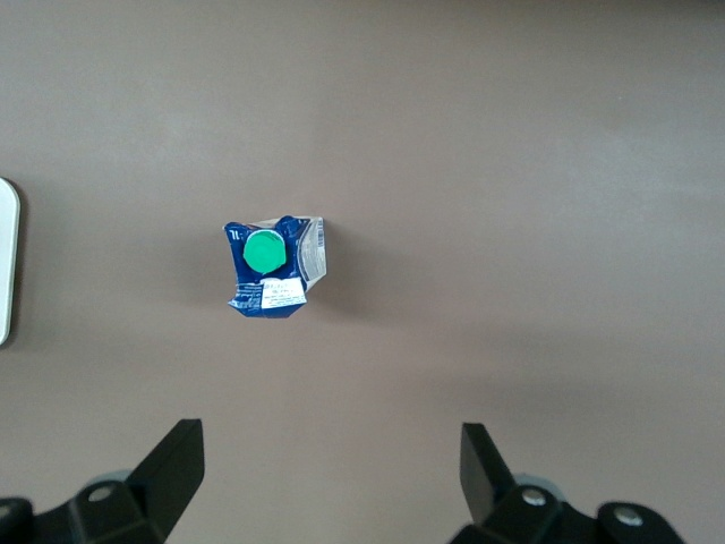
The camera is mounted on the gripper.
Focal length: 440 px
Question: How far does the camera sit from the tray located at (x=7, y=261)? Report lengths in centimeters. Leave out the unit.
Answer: 52.8

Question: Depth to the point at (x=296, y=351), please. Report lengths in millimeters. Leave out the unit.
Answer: 558

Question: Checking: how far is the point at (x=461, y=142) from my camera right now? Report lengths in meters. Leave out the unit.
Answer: 0.524

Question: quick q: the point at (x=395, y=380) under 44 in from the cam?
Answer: Yes

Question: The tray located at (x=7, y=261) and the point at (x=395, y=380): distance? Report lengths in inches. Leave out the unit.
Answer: 19.7

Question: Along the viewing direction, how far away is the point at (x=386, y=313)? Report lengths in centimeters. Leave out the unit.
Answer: 55.2

